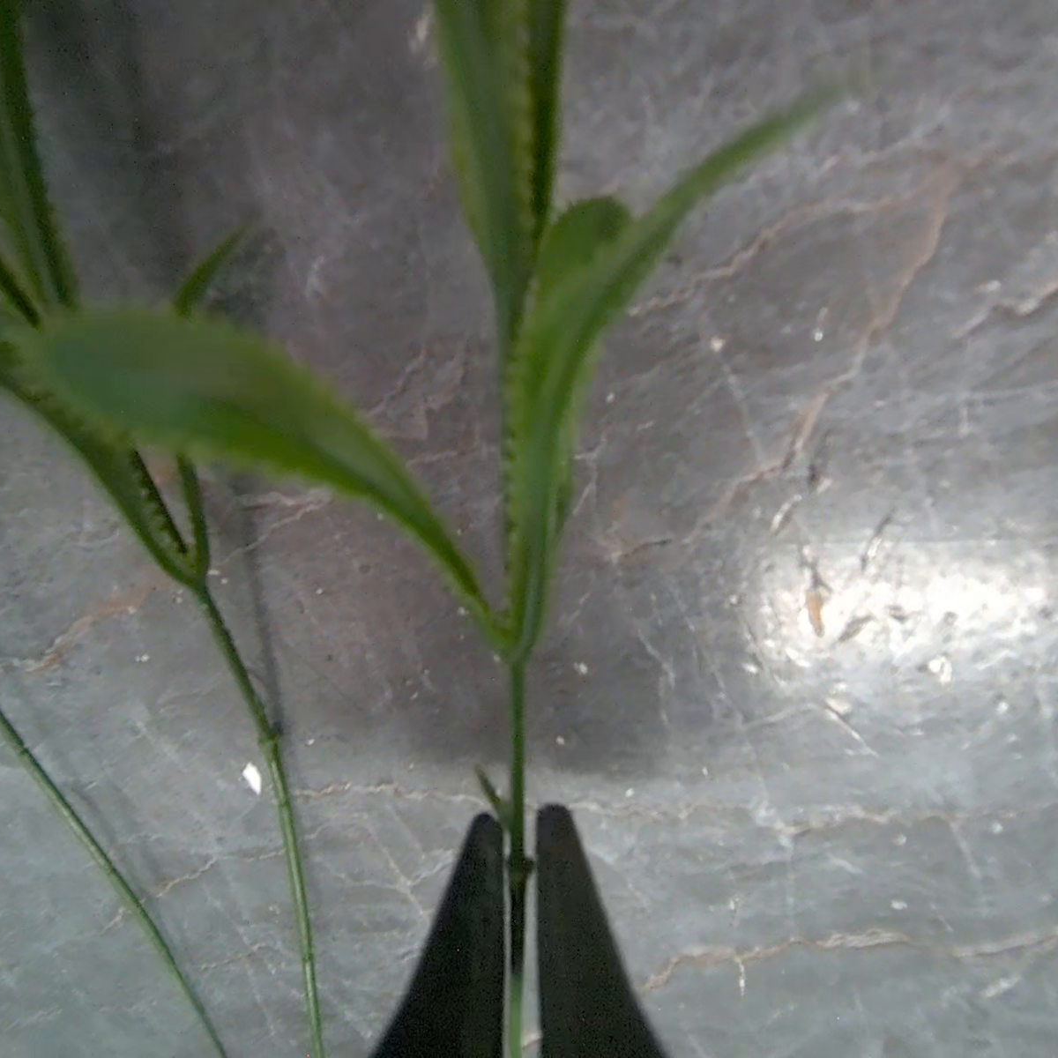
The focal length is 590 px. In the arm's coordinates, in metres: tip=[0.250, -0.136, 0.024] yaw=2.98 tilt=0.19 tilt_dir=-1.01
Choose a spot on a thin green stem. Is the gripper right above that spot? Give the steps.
Thin green stem: at (517, 733)
Going straight down, the gripper lands at: (526, 782)
Offset right in the image ≈ 0.000 m
Offset up in the image ≈ 0.009 m
Image right, in the arm's axes = (cos(yaw), sin(yaw)) = (cos(2.98), sin(2.98)) = (-0.987, 0.161)
Image up, in the arm's axes = (-sin(yaw), cos(yaw)) = (-0.161, -0.987)
Move = offset right · image right + offset up · image up = 0.000 · (-0.987, 0.161) + 0.009 · (-0.161, -0.987) = (-0.001, -0.009) m
Goal = tip + move = (0.250, -0.136) + (-0.001, -0.009) = (0.249, -0.145) m
Length of the move = √((-0.001)² + (-0.009)²) = 0.009 m
Lined up (within 0.02 m)? 0.009 < 0.02, so yes
